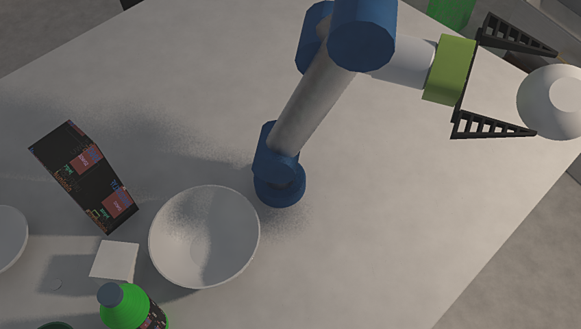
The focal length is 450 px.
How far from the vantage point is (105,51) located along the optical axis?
107.9cm

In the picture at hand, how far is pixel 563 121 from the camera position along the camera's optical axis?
54.1 centimetres

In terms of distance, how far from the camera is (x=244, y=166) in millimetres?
895

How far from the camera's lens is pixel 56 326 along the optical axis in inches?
25.67

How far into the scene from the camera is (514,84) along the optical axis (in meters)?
0.997

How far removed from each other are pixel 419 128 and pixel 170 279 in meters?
0.571

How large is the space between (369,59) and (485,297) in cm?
135.5

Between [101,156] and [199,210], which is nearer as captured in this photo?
[101,156]

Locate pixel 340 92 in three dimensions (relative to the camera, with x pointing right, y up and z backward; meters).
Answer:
(0.066, 0.094, -0.589)

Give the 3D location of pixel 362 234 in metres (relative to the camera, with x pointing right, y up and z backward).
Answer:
(0.129, -0.125, -0.813)

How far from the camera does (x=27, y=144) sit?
93.4 cm

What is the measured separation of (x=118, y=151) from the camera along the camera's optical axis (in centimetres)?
92.0

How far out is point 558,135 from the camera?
1.814 feet

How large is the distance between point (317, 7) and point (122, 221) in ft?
1.698

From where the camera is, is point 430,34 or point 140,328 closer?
point 140,328

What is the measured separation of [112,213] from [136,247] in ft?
0.311

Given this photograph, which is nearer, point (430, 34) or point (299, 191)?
point (299, 191)
